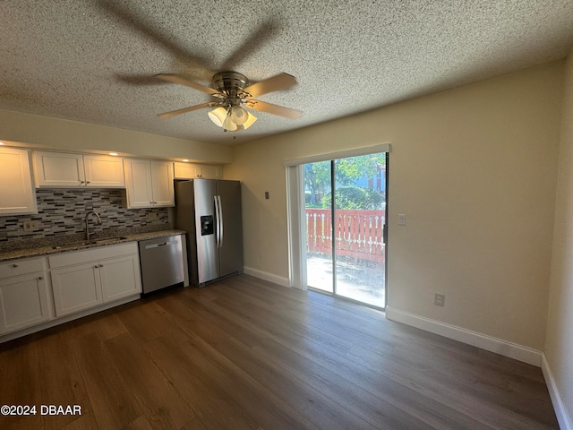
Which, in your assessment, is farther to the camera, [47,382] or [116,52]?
[47,382]

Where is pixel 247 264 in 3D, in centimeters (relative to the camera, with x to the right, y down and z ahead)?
(-70, 90, 419)

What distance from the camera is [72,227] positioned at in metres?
3.03

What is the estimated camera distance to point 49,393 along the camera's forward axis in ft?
5.49

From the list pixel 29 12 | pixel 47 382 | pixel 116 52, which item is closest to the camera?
pixel 29 12

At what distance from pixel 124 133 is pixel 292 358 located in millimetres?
3252

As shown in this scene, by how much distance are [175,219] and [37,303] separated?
6.17 feet

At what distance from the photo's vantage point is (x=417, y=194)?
227 centimetres

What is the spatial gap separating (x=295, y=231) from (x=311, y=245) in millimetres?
319

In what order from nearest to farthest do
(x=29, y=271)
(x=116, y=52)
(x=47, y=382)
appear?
(x=116, y=52) → (x=47, y=382) → (x=29, y=271)

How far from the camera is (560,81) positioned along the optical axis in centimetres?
161

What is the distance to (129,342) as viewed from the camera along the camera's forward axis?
2.25m

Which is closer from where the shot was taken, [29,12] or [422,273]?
[29,12]

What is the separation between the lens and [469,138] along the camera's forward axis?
1.97 m

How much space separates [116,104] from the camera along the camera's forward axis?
7.17 ft

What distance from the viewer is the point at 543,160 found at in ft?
5.57

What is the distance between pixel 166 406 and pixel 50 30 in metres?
2.33

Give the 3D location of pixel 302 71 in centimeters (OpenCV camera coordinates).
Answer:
(12, -106, 170)

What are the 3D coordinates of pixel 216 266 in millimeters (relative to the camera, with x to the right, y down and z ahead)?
(-1147, 840, 3777)

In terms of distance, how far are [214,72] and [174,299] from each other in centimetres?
287

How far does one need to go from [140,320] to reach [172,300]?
0.52 m

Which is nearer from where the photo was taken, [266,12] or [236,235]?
[266,12]

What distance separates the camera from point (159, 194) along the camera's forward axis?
11.7ft
